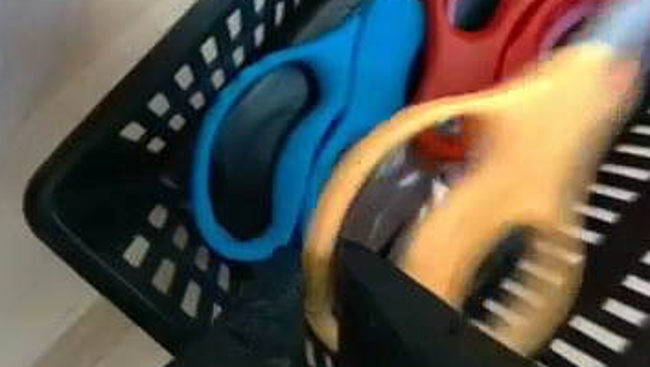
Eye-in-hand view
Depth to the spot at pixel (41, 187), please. around 93 mm
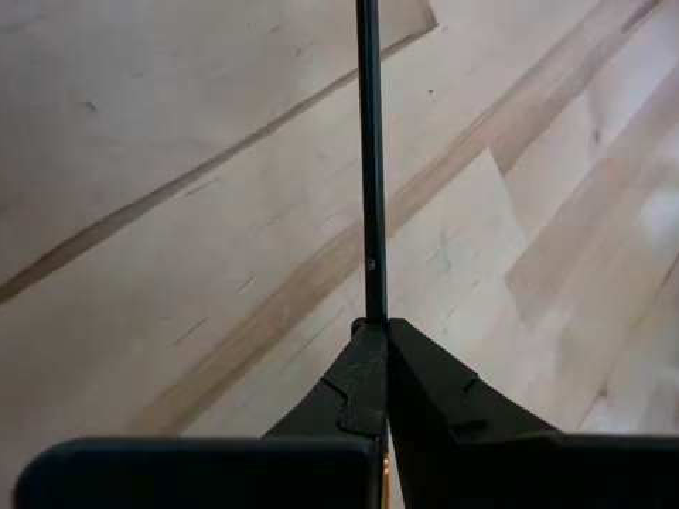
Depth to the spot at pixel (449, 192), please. around 151 mm
